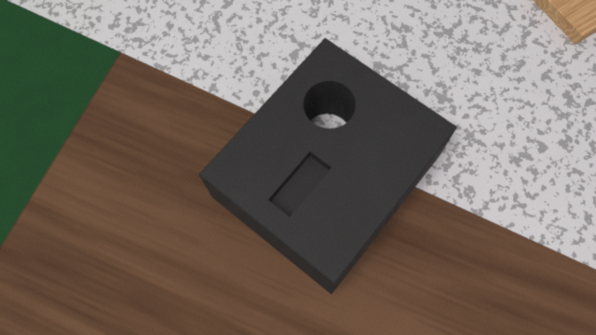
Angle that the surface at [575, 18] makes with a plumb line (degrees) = 89
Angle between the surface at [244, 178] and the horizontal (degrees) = 0
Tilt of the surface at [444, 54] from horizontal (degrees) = 0
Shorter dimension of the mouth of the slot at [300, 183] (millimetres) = 13
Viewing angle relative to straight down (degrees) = 20
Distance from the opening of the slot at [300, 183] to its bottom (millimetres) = 6
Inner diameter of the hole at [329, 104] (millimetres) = 25
